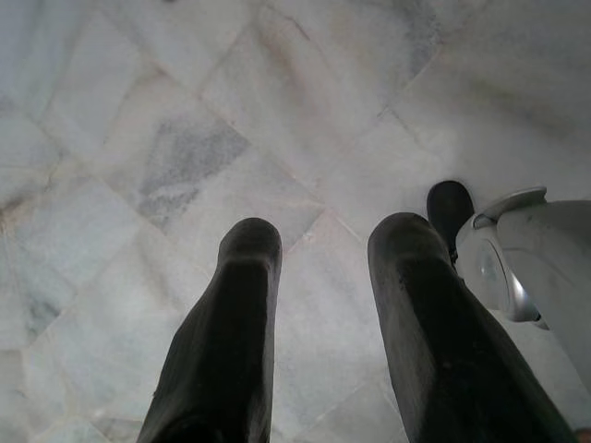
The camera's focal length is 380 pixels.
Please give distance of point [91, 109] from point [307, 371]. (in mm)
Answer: 606 millimeters
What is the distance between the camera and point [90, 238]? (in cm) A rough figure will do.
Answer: 72 centimeters
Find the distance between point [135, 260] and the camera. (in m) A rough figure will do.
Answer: 0.70 meters
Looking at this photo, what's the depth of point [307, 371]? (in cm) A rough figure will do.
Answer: 66 centimeters
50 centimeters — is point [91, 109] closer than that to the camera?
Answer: No
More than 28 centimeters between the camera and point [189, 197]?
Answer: Yes
